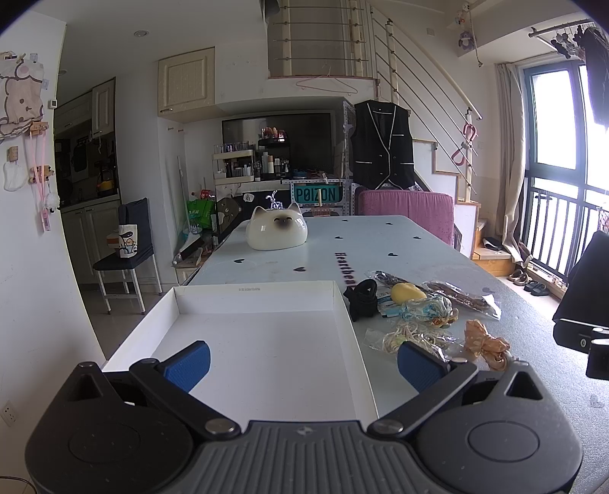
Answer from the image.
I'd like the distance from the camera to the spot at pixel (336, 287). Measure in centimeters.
42.2cm.
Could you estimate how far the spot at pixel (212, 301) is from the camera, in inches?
17.9in.
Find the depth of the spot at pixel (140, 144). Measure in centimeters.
181.3cm.
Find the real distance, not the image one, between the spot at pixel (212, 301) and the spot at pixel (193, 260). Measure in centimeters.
196.0cm.
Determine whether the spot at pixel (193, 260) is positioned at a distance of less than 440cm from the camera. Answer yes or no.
Yes.
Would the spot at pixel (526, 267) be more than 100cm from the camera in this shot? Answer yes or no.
Yes.
